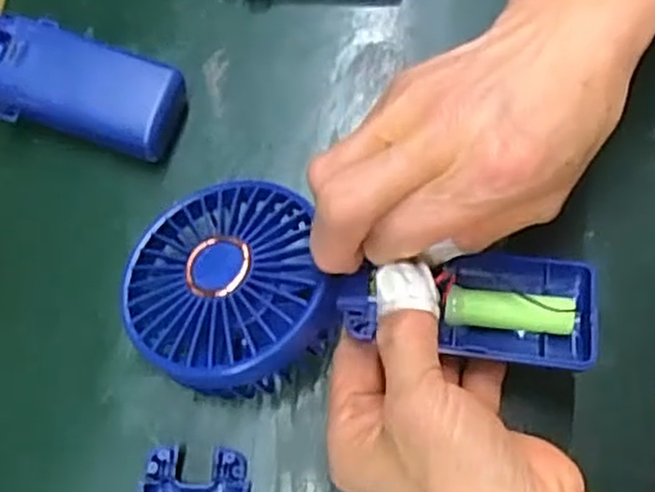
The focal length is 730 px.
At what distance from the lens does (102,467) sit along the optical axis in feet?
1.014

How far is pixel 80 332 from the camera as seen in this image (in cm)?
33.0

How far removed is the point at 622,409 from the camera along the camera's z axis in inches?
12.22

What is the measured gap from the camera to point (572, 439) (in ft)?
1.007

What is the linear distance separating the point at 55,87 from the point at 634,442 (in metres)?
0.297

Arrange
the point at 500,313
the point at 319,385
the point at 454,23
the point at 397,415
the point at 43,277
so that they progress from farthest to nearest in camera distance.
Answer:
the point at 454,23, the point at 43,277, the point at 319,385, the point at 500,313, the point at 397,415

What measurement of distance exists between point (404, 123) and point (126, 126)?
148mm

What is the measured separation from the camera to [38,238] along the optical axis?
1.128 feet

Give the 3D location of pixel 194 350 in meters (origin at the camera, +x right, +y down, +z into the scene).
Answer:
(-0.049, 0.039, 0.267)

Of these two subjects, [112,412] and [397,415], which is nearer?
[397,415]

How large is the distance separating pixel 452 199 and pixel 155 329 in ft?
0.406

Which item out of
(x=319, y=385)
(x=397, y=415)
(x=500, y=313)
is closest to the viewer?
(x=397, y=415)

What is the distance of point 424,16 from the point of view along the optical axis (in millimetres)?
376

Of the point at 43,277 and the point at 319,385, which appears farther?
the point at 43,277

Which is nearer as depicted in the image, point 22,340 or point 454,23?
point 22,340

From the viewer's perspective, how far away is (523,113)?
232 mm

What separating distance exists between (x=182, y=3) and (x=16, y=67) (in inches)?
3.61

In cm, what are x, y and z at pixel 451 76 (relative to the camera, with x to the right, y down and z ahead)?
(4.0, -5.5, 24.3)

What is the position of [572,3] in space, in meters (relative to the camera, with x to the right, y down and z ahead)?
(0.083, -0.082, 0.256)

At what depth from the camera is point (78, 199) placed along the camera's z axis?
349 millimetres

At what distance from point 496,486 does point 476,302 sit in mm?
82

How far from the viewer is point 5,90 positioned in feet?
1.087

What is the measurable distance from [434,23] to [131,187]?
0.558 ft
